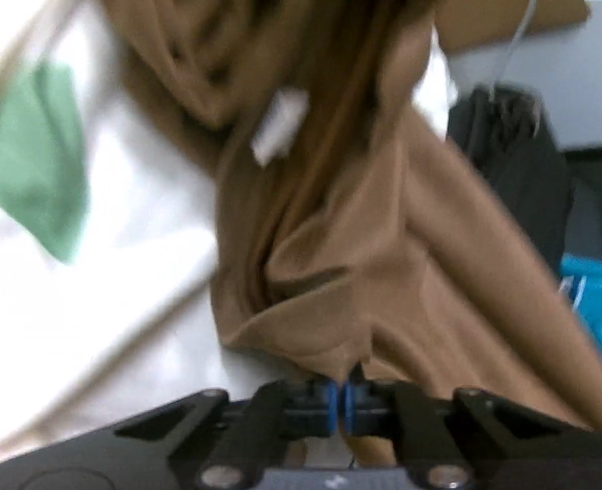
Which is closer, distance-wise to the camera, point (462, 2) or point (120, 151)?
point (120, 151)

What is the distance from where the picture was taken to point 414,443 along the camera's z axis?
0.066 m

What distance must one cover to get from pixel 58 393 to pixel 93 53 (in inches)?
5.85

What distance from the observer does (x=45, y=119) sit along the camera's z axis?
0.424 ft

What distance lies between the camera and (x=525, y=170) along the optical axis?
0.332 metres

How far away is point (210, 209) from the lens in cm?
19.5

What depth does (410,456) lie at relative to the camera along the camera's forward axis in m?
0.061

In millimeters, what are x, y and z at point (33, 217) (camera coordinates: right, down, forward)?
(-107, -13, 125)

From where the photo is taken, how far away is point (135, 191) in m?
0.163

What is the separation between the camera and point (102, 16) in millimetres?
146

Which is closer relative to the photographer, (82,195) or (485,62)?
(82,195)

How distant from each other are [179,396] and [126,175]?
0.106 meters

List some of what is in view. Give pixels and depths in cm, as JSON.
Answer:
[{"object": "bed", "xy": [96, 281], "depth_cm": 14.5}, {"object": "white label", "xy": [282, 127], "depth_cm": 16.3}]

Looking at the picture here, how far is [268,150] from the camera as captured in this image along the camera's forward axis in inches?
6.56

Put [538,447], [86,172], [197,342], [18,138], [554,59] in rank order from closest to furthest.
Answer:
[538,447] < [18,138] < [86,172] < [197,342] < [554,59]

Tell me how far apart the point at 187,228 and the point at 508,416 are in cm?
16.0

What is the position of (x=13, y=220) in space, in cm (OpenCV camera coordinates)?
(-11.3, -1.1, 11.9)
